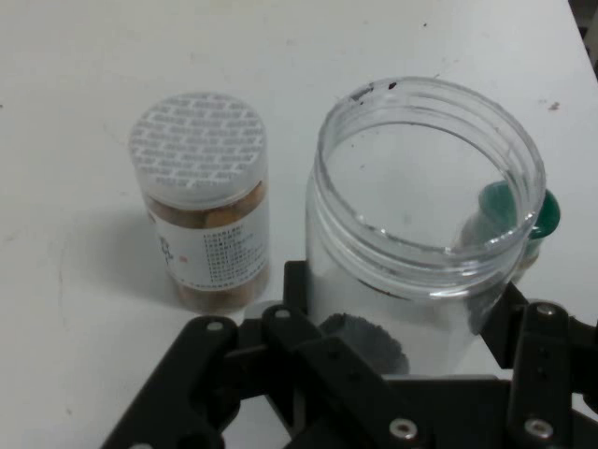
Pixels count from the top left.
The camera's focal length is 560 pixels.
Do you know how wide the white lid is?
6.1cm
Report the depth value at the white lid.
26.4cm
